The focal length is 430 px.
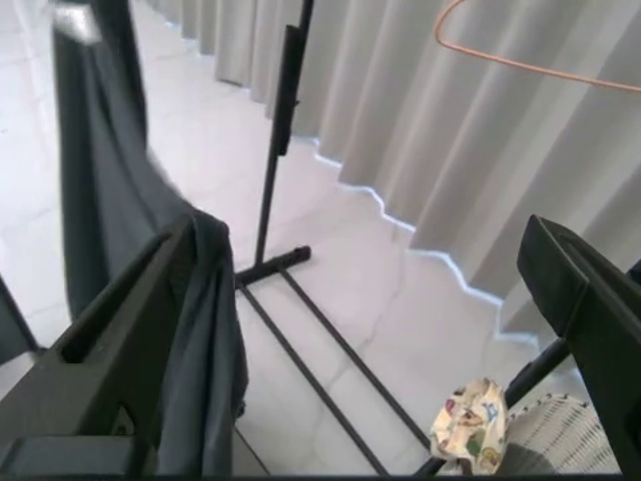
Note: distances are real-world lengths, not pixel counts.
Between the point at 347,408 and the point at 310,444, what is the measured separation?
0.433ft

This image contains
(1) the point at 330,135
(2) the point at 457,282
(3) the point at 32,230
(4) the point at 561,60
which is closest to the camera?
(4) the point at 561,60

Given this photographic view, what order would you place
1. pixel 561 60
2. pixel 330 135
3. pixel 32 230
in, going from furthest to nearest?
pixel 330 135 → pixel 32 230 → pixel 561 60

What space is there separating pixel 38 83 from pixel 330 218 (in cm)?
133.2

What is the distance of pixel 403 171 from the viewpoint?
1522mm

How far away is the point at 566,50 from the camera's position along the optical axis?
3.359ft

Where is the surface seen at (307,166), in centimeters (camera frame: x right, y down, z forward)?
(-5.2, -30.5, 177.7)

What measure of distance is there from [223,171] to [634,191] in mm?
1297

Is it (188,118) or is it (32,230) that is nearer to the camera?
(32,230)

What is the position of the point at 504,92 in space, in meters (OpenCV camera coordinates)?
(0.502, -0.404, 1.165)

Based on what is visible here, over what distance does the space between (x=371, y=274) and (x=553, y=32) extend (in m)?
0.838

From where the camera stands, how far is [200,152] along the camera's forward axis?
5.584ft

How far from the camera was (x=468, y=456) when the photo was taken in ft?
1.794

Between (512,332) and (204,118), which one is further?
(204,118)

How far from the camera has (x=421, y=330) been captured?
4.277 ft

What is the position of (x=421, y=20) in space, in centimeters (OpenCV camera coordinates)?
(30.6, -66.7, 129.6)

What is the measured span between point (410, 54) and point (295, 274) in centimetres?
79.4

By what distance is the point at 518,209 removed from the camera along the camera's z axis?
1.224 meters

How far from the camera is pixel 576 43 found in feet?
3.293

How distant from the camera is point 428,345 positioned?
1273mm

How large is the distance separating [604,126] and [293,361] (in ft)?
3.154

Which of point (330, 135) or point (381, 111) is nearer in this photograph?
point (381, 111)

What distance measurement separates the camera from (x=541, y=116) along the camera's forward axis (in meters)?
1.122
